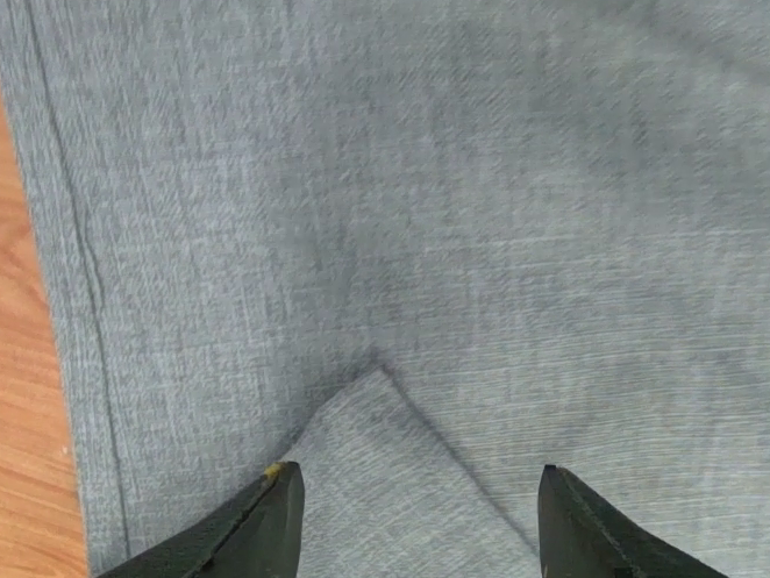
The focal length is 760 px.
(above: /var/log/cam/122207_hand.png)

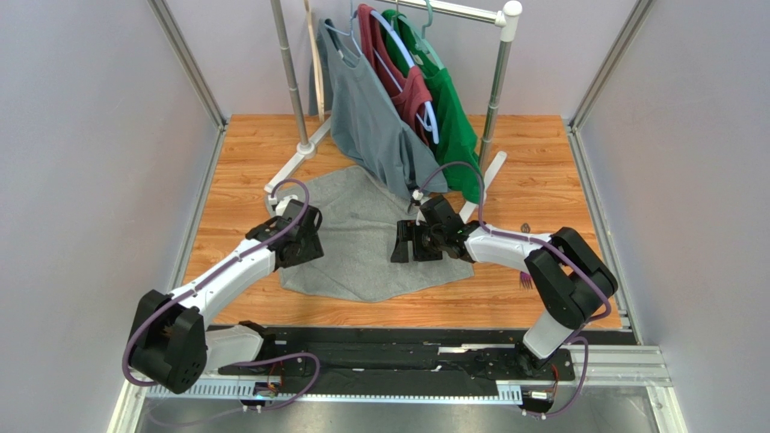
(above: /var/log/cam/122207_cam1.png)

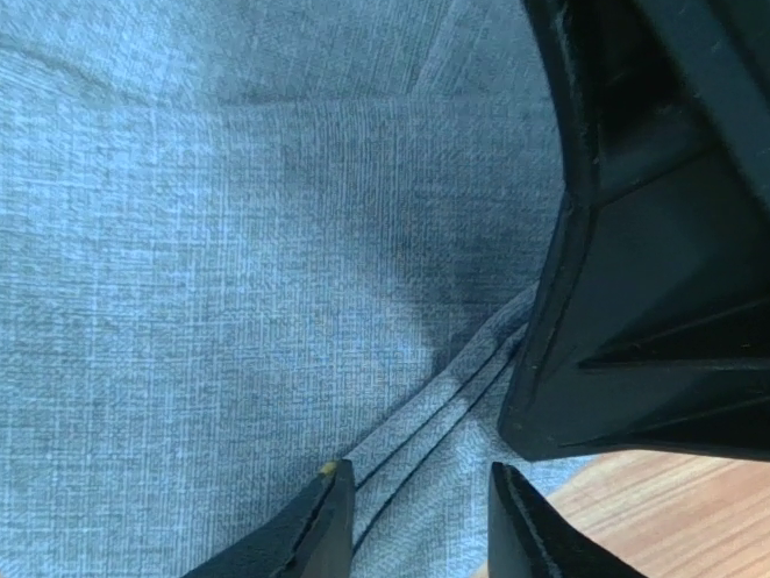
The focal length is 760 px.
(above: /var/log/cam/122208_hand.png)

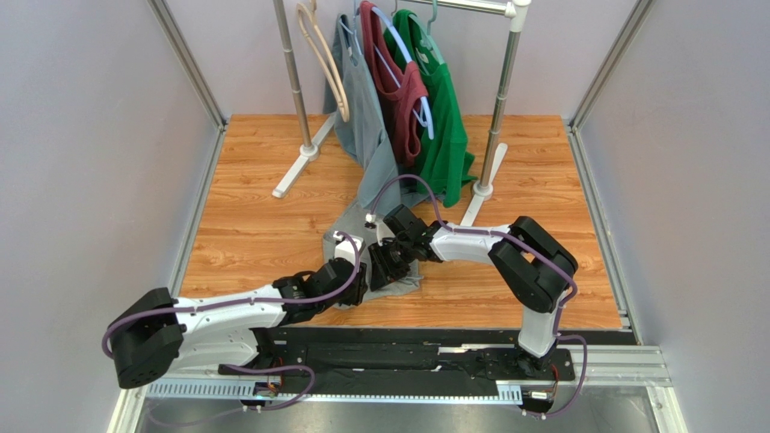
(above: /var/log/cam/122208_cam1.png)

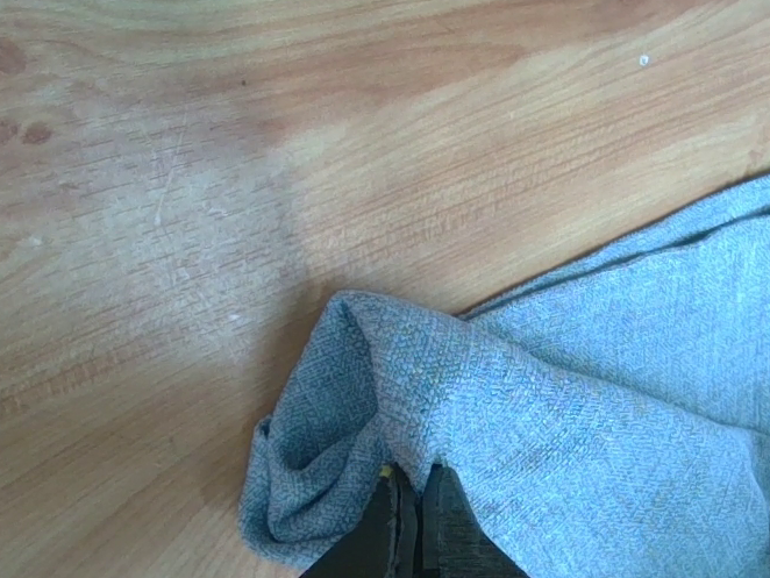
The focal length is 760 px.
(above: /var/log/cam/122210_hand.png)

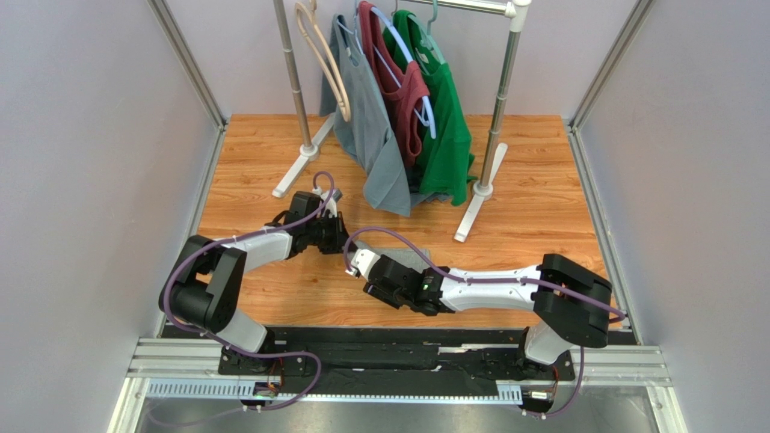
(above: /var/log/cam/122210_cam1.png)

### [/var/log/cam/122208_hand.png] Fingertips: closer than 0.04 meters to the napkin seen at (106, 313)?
no

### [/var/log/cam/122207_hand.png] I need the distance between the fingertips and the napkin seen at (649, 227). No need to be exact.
about 0.09 meters

